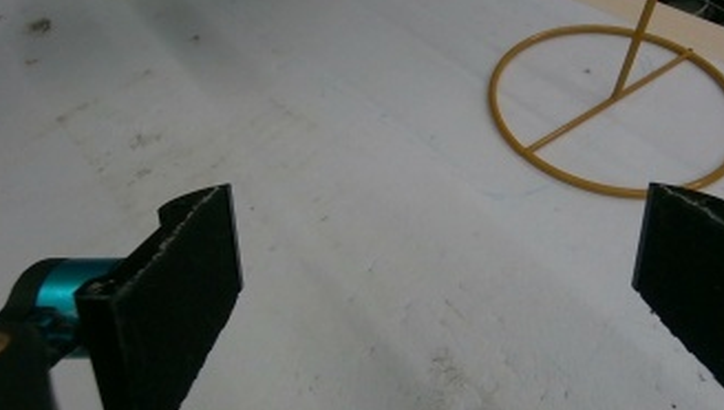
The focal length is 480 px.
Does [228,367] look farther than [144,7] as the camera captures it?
No

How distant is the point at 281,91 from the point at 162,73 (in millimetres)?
102

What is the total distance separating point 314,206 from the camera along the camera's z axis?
0.276 metres

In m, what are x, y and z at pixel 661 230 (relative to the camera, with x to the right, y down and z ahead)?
(0.056, 0.005, 0.087)

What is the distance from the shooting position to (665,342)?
208mm

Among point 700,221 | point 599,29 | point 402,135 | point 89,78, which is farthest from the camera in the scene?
point 89,78

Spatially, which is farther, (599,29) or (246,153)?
(599,29)

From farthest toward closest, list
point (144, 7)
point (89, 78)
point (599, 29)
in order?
point (144, 7)
point (89, 78)
point (599, 29)

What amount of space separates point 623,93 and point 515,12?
0.383ft

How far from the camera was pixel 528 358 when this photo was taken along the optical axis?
0.213 metres

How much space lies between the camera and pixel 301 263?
0.837 ft

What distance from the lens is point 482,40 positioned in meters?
0.350

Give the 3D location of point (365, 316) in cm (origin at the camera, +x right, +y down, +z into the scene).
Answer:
(0.2, 5.4, 23.4)

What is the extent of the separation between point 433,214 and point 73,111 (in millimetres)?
276

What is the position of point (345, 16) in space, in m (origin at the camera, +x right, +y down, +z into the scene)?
(-0.013, -0.156, 0.389)

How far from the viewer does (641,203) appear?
25.1cm

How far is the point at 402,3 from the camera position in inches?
15.42

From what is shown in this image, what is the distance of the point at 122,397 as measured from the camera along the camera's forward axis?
6.5cm

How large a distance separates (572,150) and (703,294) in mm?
216

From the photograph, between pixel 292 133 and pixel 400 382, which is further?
pixel 292 133

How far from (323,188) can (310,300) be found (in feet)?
0.233

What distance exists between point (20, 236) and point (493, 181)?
278mm

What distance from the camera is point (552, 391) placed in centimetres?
20.3
